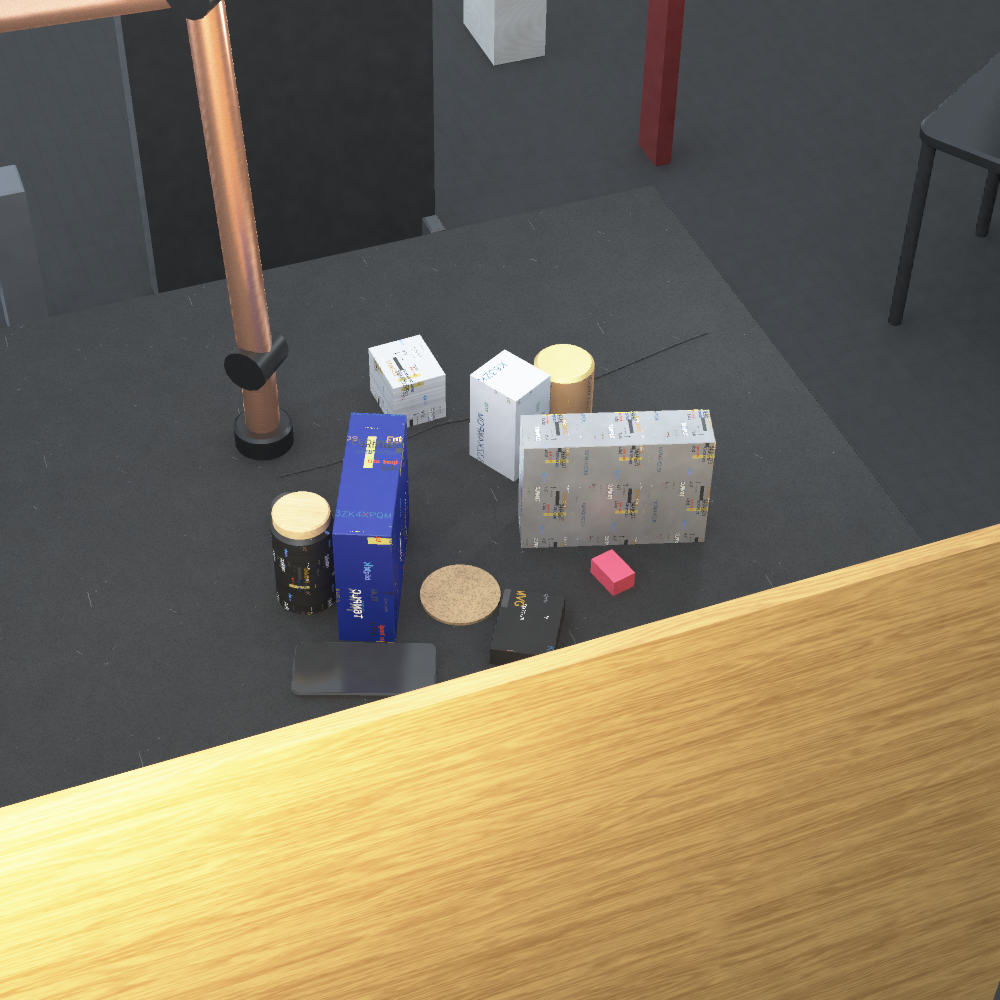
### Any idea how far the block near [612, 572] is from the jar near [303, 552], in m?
0.36 metres

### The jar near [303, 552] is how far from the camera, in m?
2.14 metres

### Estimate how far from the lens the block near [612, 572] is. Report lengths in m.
2.24 metres

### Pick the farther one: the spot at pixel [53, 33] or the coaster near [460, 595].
the spot at pixel [53, 33]

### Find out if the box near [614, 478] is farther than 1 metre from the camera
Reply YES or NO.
YES

